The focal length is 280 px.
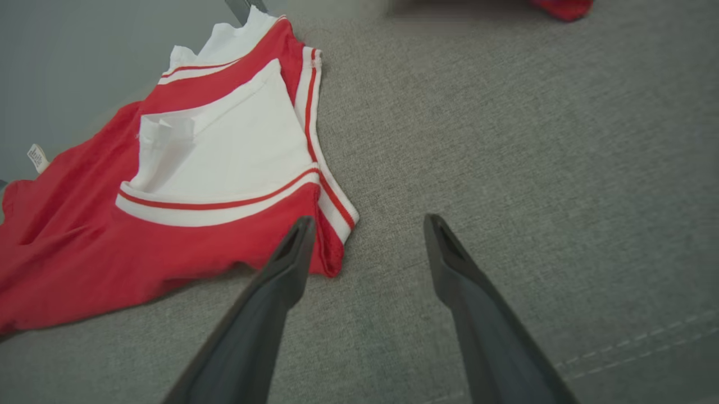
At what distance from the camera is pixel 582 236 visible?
0.347ft

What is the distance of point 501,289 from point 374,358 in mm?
58

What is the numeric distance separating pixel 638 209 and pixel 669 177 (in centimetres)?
1.9

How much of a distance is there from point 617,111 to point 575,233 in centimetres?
6.3

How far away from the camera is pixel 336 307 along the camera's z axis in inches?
4.90

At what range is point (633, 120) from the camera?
116mm

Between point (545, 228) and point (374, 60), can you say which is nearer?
point (545, 228)

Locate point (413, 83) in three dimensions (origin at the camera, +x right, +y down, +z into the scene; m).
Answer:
(0.031, -0.082, 0.162)

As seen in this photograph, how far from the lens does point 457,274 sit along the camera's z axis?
3.19 inches

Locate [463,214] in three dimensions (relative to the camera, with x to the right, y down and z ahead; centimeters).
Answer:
(4.5, -0.4, 12.3)

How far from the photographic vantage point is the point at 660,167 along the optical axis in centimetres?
10.6

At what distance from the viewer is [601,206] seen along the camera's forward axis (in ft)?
0.353

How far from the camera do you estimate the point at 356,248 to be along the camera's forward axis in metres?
0.131

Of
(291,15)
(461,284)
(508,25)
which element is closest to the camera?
(461,284)

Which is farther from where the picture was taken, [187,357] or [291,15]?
[291,15]

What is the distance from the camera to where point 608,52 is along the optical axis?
13.3 cm

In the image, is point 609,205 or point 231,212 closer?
point 609,205

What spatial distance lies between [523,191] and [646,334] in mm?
65

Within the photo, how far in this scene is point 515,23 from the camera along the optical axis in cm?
16.0

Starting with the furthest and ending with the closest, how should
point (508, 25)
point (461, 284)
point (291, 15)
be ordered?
point (291, 15) > point (508, 25) > point (461, 284)

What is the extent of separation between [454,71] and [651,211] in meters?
0.115

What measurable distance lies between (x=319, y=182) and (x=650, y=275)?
0.466ft

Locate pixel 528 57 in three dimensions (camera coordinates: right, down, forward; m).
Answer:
(0.090, -0.089, 0.146)
